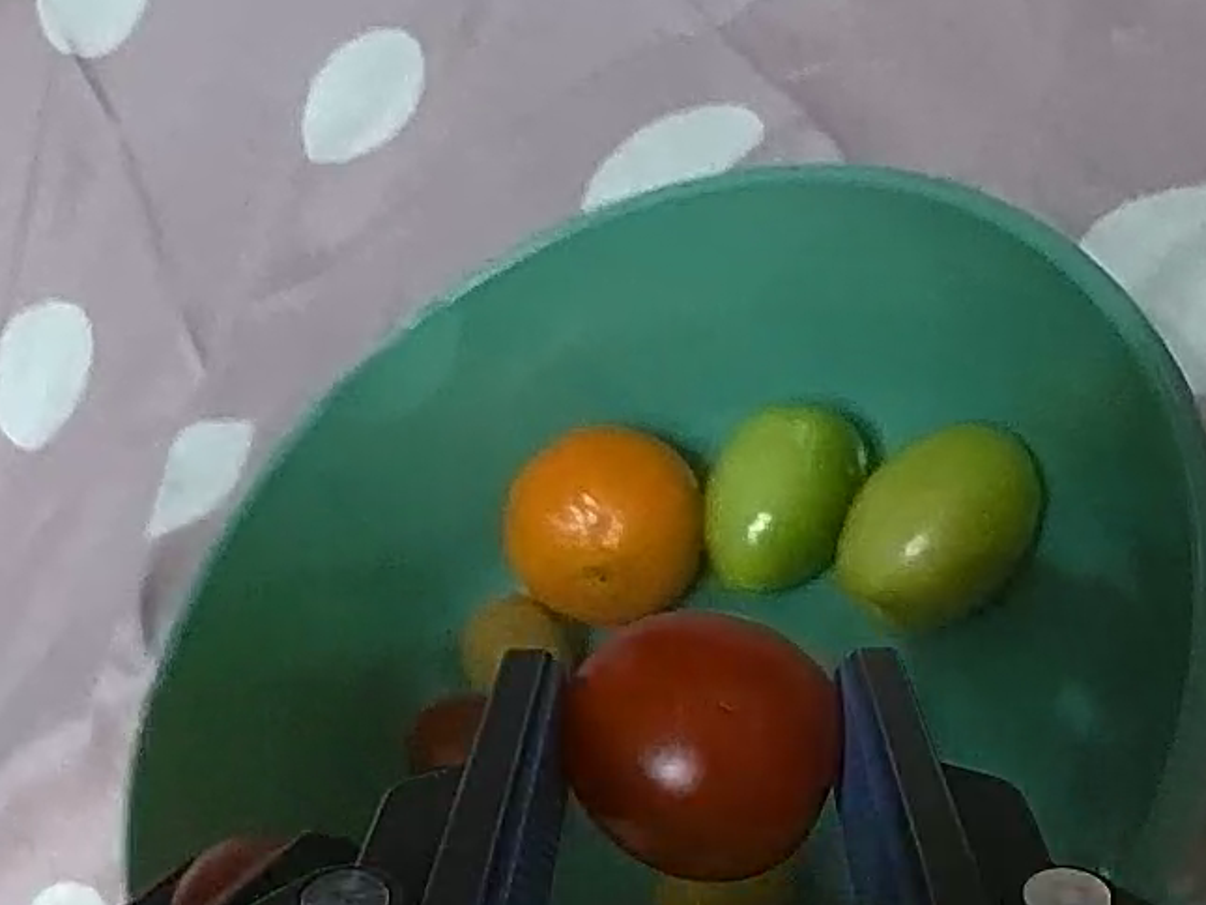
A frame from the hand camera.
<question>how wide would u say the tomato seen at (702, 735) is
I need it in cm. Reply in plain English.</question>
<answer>Somewhere near 2.7 cm.</answer>
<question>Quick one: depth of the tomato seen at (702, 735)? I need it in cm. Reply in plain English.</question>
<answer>10.5 cm or so.</answer>
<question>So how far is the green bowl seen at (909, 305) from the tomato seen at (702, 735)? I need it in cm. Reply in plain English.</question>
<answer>roughly 13.8 cm</answer>
